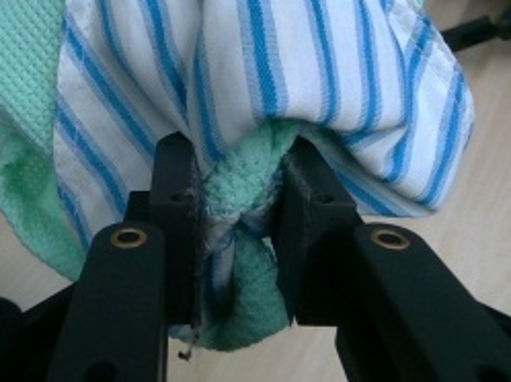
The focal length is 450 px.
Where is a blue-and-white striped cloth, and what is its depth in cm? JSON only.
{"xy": [245, 21], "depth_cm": 8.0}
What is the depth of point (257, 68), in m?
0.079
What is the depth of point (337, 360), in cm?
26.1
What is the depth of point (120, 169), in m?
0.105
